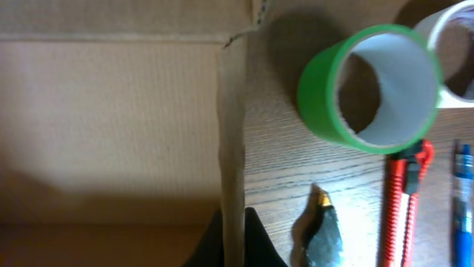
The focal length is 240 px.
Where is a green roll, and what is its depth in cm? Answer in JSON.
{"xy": [389, 45], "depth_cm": 17.9}
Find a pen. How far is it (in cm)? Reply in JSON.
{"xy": [463, 173], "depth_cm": 23.6}
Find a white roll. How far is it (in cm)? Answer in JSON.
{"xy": [458, 14], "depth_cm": 21.5}
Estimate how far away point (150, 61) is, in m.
0.139
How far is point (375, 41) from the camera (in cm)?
17.8
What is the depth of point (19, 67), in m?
0.134
